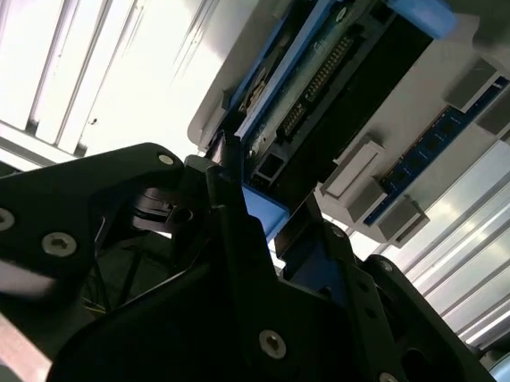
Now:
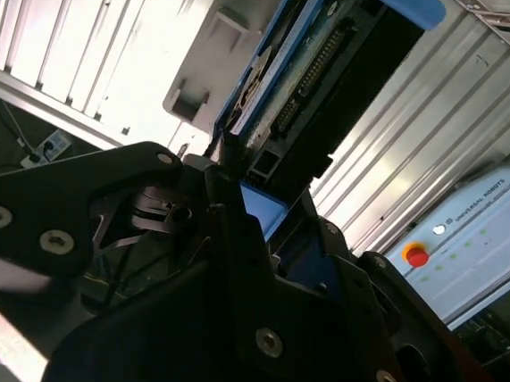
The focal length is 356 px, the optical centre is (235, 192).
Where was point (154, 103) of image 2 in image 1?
[174, 131]
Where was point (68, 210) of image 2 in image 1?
on the gripper
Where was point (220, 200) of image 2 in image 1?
on the gripper
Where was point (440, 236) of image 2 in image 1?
out of view
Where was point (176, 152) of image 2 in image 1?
hidden
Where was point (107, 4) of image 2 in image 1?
out of view
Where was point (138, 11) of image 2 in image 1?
out of view
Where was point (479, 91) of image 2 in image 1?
out of view
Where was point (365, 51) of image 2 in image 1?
moved
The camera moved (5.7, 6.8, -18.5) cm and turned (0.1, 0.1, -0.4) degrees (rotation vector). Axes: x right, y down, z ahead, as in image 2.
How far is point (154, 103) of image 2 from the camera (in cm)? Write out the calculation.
Same point in image 1: (174, 131)
Lens distortion: small
Corrected for the turn = (174, 131) rotated by (-0.1, -0.1, 0.4) degrees = (174, 131)
Shift in y = 131 - 103 = 28 px
Pixels from centre = 131 - 192 = -61 px
Depth = (focal length * move down - pixels from centre * move ahead) / shift = (356 * 6.8 - (-61) * (-18.5)) / 28 = (2420.8 - 1128.5) / 28 = 1292.3 / 28 = 46.2 cm
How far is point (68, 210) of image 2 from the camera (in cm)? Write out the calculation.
Same point in image 1: it moves with the camera, so can't triangulate
Estimated depth ~ 7.5 cm
